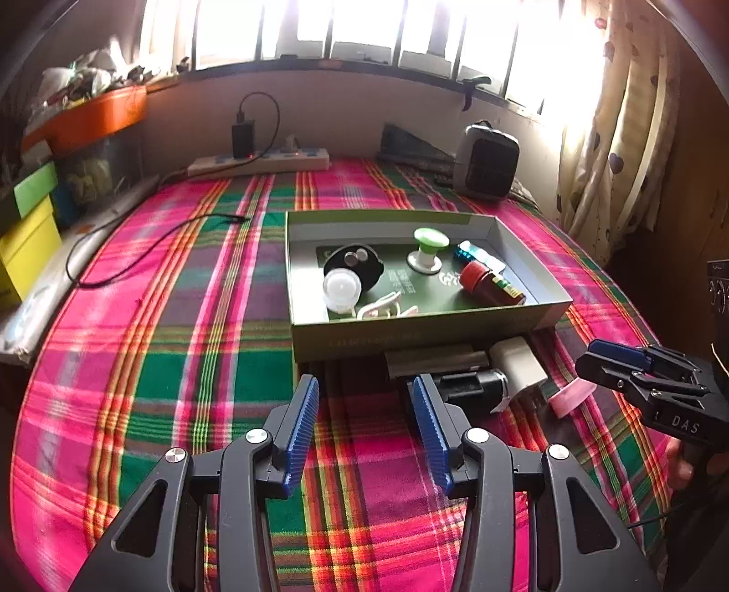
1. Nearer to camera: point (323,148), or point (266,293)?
point (266,293)
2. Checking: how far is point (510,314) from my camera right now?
18.8 centimeters
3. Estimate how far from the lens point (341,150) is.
52.3 centimeters
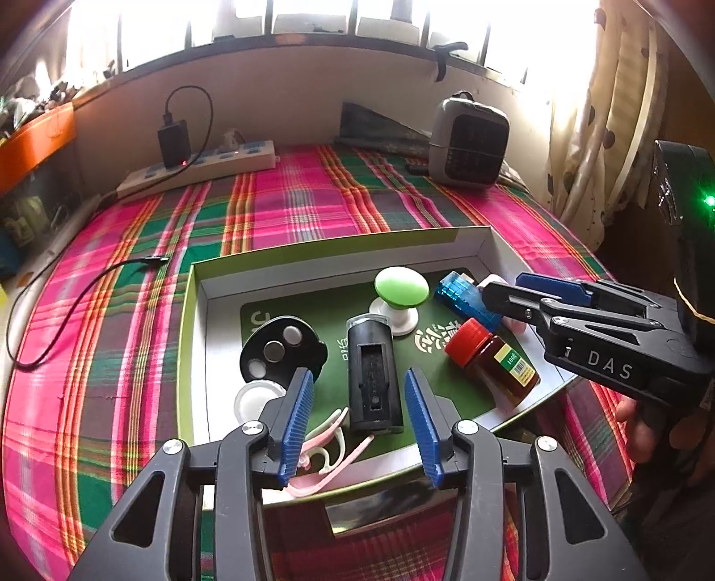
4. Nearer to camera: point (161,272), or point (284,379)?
point (284,379)
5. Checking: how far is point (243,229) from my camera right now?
24.2 centimeters
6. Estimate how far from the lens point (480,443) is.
6.7 centimeters
